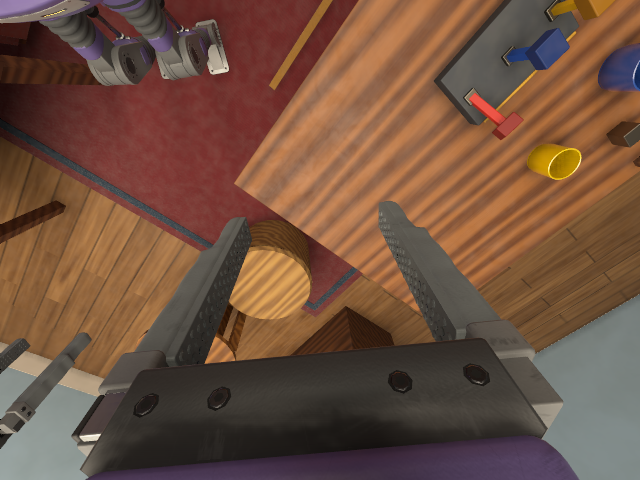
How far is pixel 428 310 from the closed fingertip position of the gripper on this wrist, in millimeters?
91

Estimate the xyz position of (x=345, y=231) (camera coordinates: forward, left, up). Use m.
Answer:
(0.662, -0.063, 0.021)

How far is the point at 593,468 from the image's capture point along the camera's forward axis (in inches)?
62.97

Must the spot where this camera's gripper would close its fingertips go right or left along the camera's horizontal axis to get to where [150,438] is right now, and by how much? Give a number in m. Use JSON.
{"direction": "left", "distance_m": 0.027}

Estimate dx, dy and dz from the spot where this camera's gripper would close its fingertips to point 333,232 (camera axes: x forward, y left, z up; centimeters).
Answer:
(49.5, -3.7, 0.7)

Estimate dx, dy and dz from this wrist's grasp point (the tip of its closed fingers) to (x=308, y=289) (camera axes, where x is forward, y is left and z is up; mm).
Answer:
(1129, 52, -251)

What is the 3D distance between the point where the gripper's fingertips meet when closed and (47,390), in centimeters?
40.0

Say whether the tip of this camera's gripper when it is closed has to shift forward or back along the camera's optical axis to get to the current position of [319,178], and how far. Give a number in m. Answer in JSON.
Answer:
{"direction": "forward", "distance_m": 0.427}

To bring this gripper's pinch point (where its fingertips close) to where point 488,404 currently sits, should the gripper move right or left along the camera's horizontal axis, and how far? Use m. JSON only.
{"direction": "right", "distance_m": 0.035}

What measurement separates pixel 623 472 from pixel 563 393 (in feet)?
1.44

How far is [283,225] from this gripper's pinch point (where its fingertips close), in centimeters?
128.6

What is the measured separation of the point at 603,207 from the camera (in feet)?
4.99

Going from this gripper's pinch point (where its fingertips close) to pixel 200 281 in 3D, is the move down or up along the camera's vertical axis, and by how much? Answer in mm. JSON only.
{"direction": "down", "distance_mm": 28}

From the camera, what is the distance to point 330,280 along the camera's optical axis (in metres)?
1.70

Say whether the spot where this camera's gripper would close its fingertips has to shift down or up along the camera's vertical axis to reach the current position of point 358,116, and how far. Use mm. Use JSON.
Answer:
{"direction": "up", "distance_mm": 236}

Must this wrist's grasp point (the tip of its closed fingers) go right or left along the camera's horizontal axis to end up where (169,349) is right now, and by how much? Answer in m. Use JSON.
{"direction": "left", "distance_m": 0.041}

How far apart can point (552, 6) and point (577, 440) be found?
244.9cm

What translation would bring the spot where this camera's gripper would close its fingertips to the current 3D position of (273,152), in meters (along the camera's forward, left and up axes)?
(0.397, 0.094, 0.173)

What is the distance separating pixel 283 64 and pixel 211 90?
0.33 metres

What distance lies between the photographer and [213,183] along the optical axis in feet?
4.49
